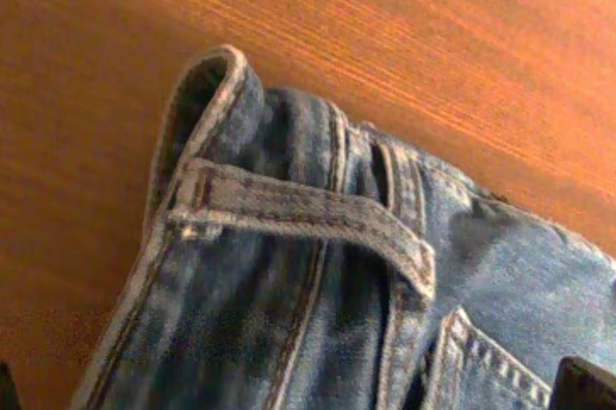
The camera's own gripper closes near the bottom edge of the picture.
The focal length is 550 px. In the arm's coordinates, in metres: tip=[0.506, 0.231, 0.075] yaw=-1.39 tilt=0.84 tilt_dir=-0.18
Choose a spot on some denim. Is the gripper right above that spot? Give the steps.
Denim: at (360, 305)
Going straight down, the gripper lands at: (201, 384)
Error right in the picture ≈ 0.045 m
Error up in the picture ≈ 0.022 m
Picture right, in the arm's axes = (cos(yaw), sin(yaw)) = (cos(-1.39), sin(-1.39)) = (0.180, -0.984)
Picture up, in the arm's axes = (-sin(yaw), cos(yaw)) = (0.984, 0.180)
Move = error right × picture right + error up × picture up = 0.045 × (0.180, -0.984) + 0.022 × (0.984, 0.180) = (0.030, -0.040) m
Goal = tip + move = (0.506, 0.231) + (0.030, -0.040) = (0.536, 0.191) m
Distance to move = √(0.030² + (-0.040)²) = 0.050 m
Lined up (within 0.02 m)? 0.050 ≥ 0.02, so no
